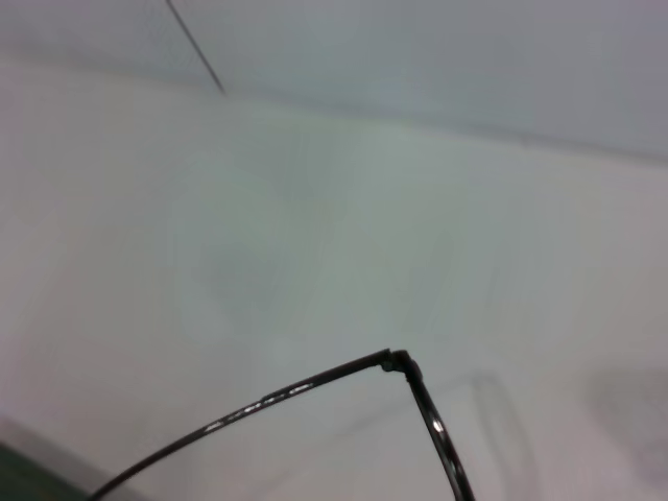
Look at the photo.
- Estimate the distance that separates the point at (492,255) and the point at (466,239). (Unit: m) Round it. Answer in JSON.
- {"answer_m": 0.02}
- Which is closer: the point at (160,377), the point at (541,416)? Answer in JSON.
- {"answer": "point at (541,416)"}
- What's the camera depth reading for the point at (466,239)? (Unit: m) Round it. Answer in JSON.
- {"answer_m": 0.40}
